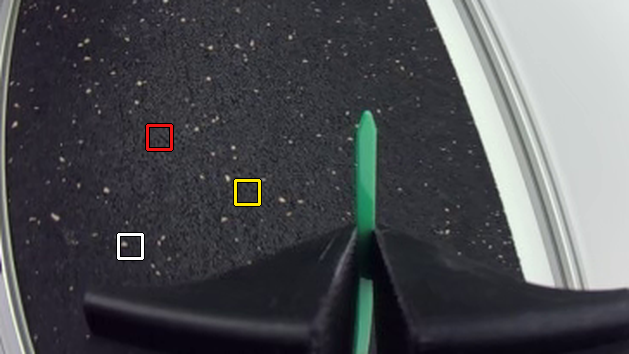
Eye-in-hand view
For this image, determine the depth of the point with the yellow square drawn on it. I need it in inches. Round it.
15

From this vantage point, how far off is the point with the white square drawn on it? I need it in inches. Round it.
13

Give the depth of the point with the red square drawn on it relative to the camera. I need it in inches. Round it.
15

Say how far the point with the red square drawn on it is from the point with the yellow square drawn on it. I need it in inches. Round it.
4

